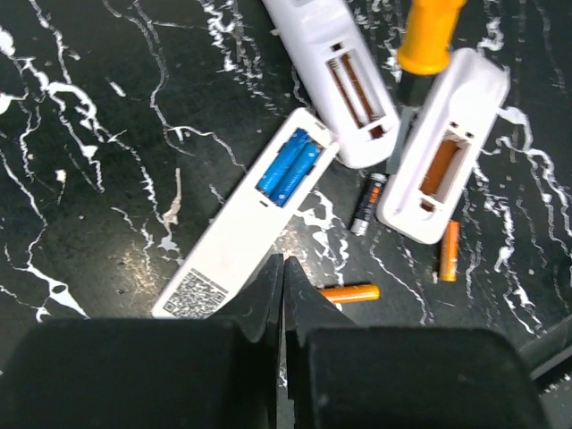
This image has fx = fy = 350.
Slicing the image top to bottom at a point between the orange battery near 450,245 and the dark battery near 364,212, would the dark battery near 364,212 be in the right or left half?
left
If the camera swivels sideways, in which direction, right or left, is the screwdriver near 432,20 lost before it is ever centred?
left
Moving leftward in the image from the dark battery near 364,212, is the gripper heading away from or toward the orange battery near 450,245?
away from
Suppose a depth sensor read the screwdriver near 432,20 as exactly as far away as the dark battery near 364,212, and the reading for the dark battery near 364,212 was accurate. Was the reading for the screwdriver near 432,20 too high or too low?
too high
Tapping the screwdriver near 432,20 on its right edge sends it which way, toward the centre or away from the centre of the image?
toward the centre
